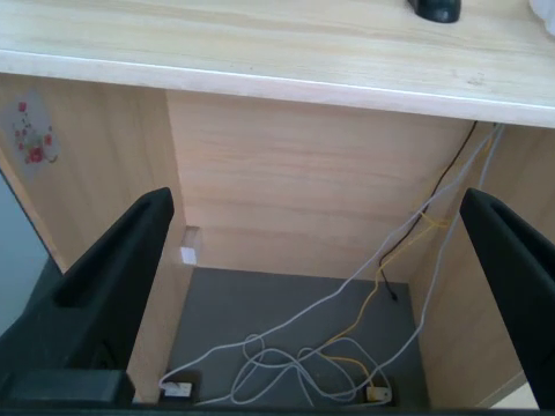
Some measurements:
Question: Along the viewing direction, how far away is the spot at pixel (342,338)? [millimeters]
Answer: It's 1158 millimetres away.

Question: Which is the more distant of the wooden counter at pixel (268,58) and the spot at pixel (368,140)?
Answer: The spot at pixel (368,140).

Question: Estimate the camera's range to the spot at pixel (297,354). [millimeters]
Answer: That's 1125 millimetres.

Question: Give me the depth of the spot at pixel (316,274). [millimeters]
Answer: It's about 1299 millimetres away.

